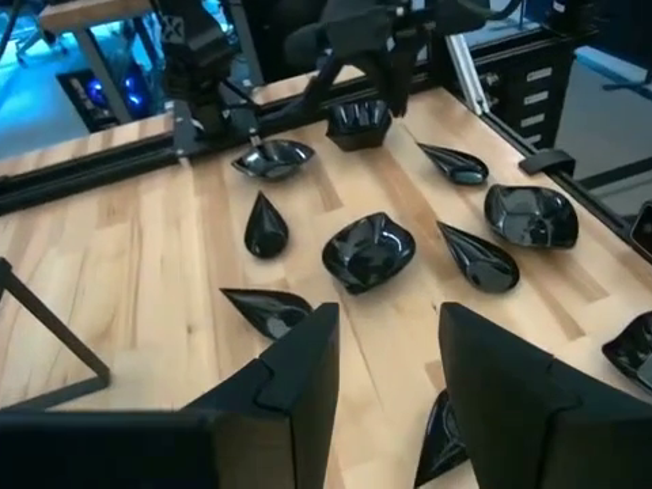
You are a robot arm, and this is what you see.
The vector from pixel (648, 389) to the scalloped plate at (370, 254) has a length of 24.0cm.
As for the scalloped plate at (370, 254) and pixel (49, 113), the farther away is pixel (49, 113).
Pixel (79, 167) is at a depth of 68.6cm.
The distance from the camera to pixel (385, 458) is 30.9cm.
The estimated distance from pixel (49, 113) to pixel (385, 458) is 362.2cm.
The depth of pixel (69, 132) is 285.6cm.
